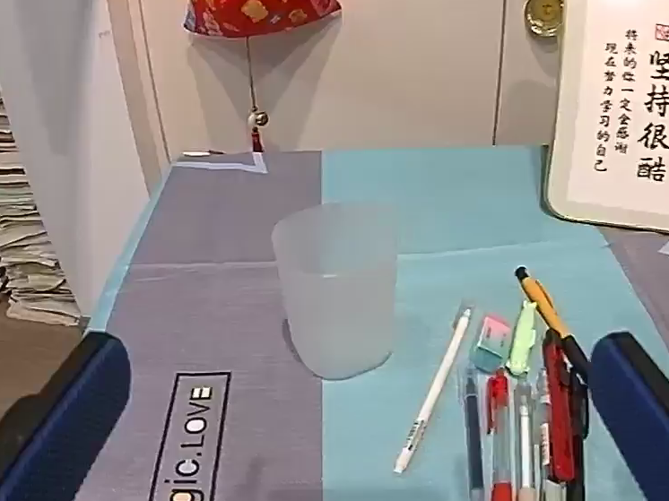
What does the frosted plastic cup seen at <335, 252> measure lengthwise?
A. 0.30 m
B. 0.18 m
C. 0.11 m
C.
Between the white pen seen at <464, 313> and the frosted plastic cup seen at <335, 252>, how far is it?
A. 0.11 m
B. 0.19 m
A.
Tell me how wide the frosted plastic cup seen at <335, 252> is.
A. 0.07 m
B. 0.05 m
A.
